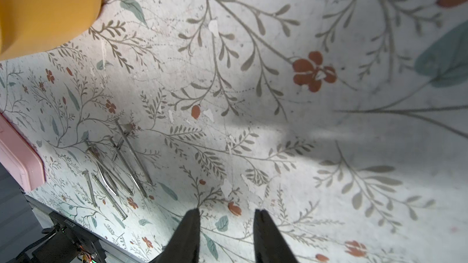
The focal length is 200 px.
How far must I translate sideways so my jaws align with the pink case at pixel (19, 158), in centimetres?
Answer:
Left: 36.3cm
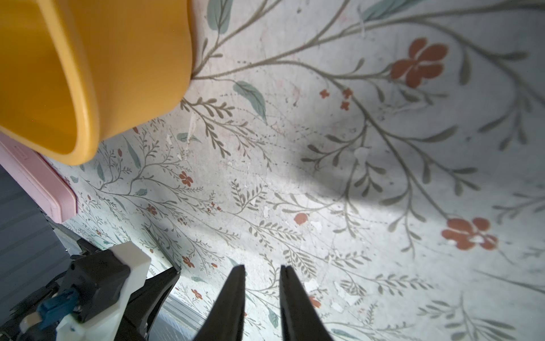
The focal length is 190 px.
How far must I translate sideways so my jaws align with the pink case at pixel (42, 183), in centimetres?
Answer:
Left: 34.7cm
